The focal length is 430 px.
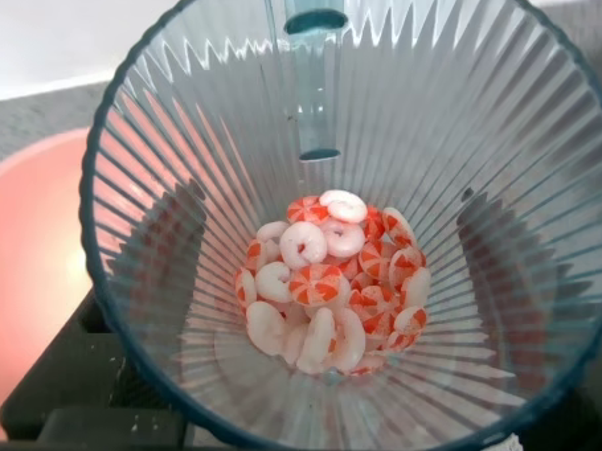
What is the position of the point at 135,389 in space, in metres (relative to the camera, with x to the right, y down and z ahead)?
(-0.028, 0.028, 0.072)

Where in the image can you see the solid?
[331, 296]

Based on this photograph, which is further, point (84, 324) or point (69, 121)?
point (69, 121)

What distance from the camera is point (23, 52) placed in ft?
0.938

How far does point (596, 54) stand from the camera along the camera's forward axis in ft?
0.982

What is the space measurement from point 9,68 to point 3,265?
0.166 metres

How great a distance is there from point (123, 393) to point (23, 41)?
0.303m

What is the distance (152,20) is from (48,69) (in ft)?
0.290

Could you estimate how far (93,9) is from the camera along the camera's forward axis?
10.60 inches

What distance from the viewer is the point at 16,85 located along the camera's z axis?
308 millimetres

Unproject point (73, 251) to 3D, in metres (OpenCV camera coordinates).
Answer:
(-0.127, 0.015, 0.234)

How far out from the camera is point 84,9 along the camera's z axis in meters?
0.268

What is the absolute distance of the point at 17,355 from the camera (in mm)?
207

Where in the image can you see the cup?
(537, 131)

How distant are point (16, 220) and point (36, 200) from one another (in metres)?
0.013

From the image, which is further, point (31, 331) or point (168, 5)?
point (168, 5)

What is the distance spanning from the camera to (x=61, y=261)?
231mm

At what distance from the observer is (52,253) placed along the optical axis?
0.745 ft
